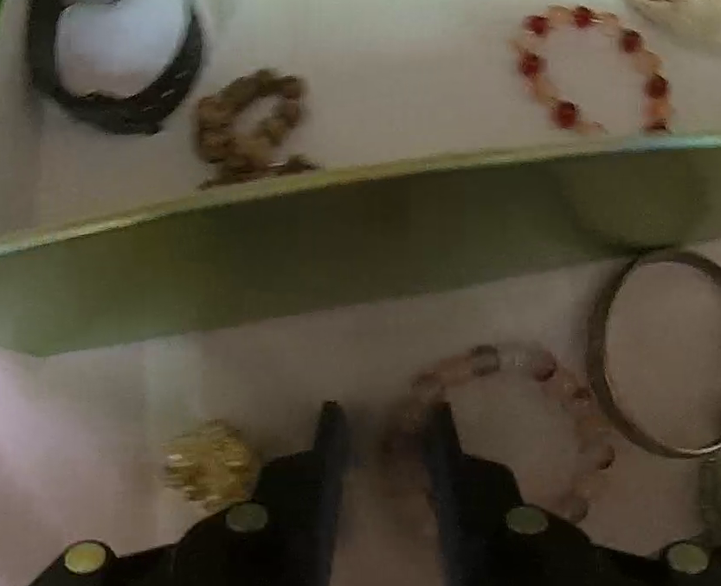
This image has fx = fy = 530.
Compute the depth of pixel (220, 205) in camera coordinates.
I'd say 6 cm.
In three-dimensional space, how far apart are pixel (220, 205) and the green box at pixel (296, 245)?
Roughly 2 cm in a straight line.
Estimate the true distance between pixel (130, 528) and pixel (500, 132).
Best guess: 15 cm.
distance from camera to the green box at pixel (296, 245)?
It's about 8 cm away.
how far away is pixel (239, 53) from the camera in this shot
Somewhere near 15 cm.
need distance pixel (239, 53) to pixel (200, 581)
That's roughly 14 cm.
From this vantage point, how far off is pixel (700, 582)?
6 cm.
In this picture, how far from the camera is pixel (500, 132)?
Roughly 15 cm.
